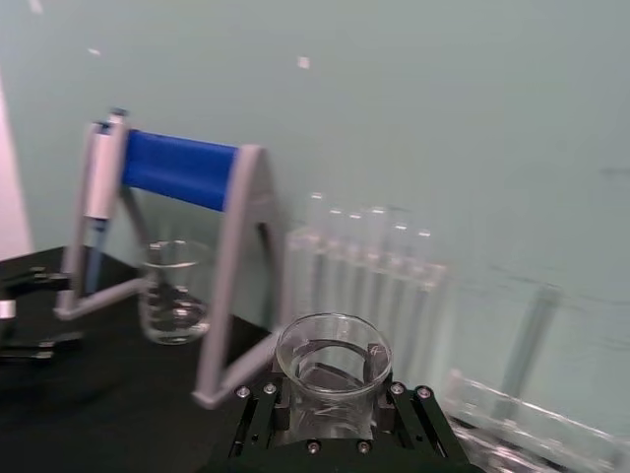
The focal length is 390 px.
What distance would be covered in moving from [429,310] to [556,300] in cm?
11.9

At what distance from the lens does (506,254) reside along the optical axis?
35.6 centimetres

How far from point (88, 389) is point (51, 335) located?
0.441ft

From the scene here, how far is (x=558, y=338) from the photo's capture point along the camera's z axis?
349 mm

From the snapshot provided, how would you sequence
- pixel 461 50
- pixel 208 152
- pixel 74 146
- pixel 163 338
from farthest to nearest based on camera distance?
1. pixel 74 146
2. pixel 163 338
3. pixel 208 152
4. pixel 461 50

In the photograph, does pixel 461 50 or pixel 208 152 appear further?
pixel 208 152

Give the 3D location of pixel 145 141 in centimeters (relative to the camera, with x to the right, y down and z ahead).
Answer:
(-20.2, -11.5, 46.4)

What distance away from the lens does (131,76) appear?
597mm

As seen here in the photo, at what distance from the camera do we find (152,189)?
0.460 meters

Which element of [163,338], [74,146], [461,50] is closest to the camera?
[461,50]

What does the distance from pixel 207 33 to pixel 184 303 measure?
347mm

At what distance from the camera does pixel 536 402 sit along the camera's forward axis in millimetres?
373

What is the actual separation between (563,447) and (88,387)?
489mm

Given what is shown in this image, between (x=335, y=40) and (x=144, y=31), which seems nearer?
(x=335, y=40)

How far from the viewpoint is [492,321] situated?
37.9 centimetres

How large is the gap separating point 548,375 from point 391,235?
19.9 cm

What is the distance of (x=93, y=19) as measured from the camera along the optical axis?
61.4 cm

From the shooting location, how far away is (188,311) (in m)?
0.511

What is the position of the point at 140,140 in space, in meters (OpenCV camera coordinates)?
(-0.209, -0.117, 0.468)

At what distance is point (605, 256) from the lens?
0.313 meters

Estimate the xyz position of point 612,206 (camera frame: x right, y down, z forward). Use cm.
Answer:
(23.6, -2.4, 30.2)

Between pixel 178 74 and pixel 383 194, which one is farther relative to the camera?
pixel 178 74

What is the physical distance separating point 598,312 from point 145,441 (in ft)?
1.400
